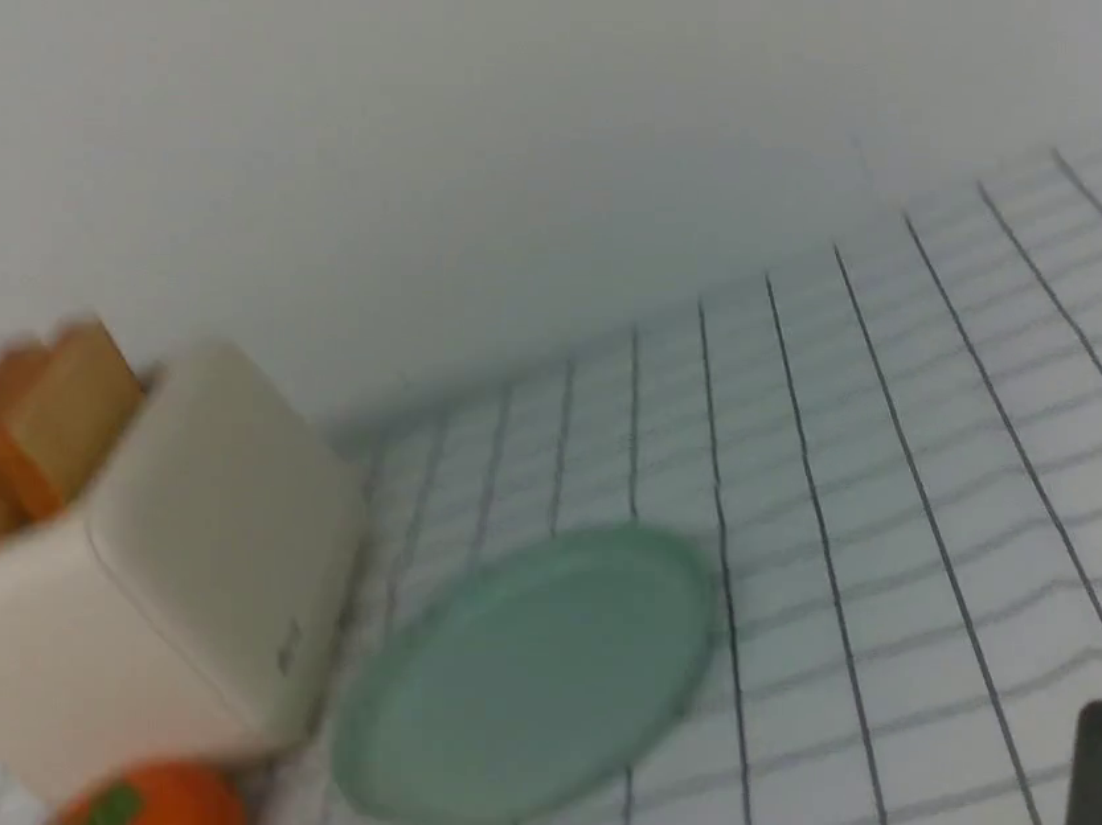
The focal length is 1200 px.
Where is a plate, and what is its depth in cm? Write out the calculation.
Pixel: (524, 676)
Edge pixels: (334, 769), (717, 598)
Span in pixels = √((717 - 334)² + (769 - 598)²) = 419 px
True span ≈ 18.6 cm
Distance from the camera = focal length × true span / span in pixels = 1200 × 18.6 / 419 = 53.3 cm
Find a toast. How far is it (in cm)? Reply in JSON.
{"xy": [19, 423], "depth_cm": 49.6}
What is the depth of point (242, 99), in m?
0.721
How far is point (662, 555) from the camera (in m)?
0.563
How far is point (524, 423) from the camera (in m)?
0.762
